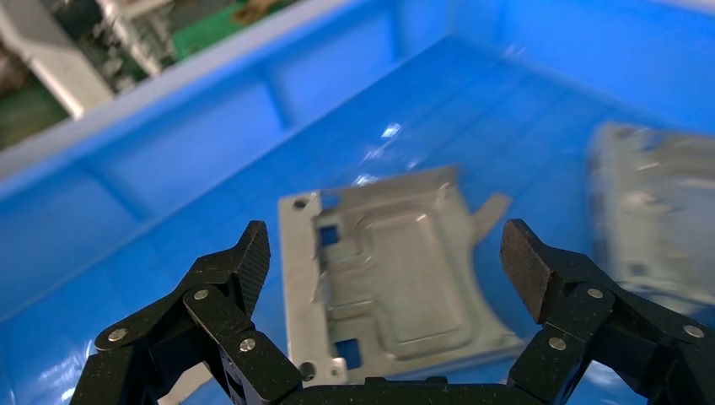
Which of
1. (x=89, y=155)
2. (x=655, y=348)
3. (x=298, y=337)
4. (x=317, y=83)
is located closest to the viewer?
(x=655, y=348)

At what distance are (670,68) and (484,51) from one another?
15.7 centimetres

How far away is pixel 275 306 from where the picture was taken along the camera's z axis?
0.245 m

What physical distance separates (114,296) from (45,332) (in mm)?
52

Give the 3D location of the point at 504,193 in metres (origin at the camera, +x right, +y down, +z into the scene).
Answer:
(0.109, -0.010, 0.273)

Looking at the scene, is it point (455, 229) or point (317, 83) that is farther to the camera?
point (317, 83)

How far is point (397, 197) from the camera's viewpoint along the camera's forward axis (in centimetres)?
27.2

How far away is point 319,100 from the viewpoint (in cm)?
34.0

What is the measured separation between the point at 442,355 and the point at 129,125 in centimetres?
25.5

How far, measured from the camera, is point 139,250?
11.71 inches

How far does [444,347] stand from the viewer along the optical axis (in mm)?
210

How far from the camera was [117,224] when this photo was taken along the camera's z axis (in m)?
0.288

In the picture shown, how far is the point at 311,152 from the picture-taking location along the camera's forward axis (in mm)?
328

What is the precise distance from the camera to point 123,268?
0.950ft

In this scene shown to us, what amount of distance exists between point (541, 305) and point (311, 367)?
0.388ft

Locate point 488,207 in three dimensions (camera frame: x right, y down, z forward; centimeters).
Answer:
(9.5, 0.0, 26.8)

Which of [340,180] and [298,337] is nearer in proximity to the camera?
[298,337]

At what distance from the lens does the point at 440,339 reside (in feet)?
0.696

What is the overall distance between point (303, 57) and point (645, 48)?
259mm

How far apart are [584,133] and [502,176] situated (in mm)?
81

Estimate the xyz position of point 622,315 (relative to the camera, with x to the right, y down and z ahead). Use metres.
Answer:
(0.074, 0.030, 0.102)

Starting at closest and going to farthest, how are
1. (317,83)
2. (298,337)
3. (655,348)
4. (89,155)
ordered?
(655,348), (298,337), (89,155), (317,83)

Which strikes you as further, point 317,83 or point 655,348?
point 317,83
